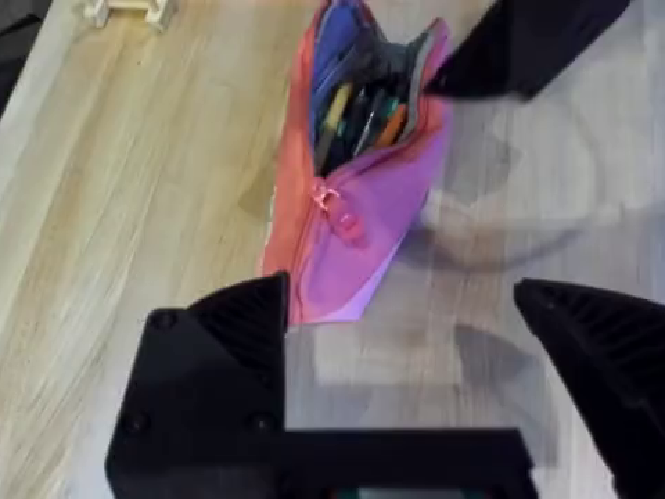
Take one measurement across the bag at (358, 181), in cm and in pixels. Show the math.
True size ≈ 21.6 cm
Opposite edges: (337, 320), (381, 34)
Apparent size = √((381 - 337)² + (320 - 34)²) = 289 px
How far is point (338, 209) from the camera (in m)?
0.295
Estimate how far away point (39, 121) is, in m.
0.468
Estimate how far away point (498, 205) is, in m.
0.365
